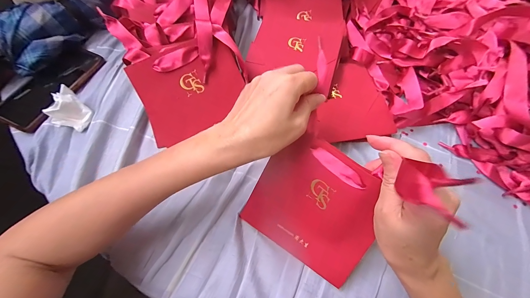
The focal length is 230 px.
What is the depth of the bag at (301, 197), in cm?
25.5
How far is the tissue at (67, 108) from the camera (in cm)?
33.5
